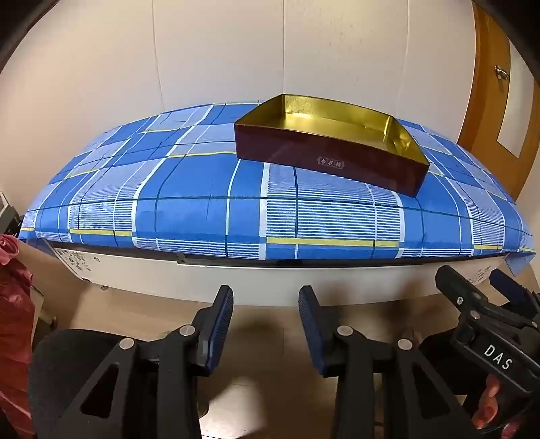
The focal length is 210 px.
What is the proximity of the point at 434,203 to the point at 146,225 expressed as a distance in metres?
0.42

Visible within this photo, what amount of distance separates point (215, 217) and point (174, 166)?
0.14m

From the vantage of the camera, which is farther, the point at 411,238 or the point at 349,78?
the point at 349,78

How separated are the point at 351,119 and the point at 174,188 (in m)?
0.47

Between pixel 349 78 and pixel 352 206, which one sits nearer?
pixel 352 206

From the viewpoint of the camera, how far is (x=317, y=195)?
0.24 meters

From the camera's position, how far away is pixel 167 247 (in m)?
0.26

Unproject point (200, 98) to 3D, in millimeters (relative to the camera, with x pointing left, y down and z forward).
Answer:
(228, -459, 584)

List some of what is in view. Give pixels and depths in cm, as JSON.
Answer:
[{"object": "box", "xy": [331, 163], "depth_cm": 26.0}]

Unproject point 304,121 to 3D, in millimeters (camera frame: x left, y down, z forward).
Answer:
(-95, -276, 460)

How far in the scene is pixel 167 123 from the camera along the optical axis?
49.1 centimetres

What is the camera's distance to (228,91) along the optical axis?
0.57 meters

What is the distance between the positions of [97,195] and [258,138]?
28.2 cm

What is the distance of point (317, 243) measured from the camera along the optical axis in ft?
0.79

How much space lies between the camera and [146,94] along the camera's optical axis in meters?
0.55

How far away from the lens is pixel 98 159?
37.9cm

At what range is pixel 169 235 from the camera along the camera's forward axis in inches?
9.85
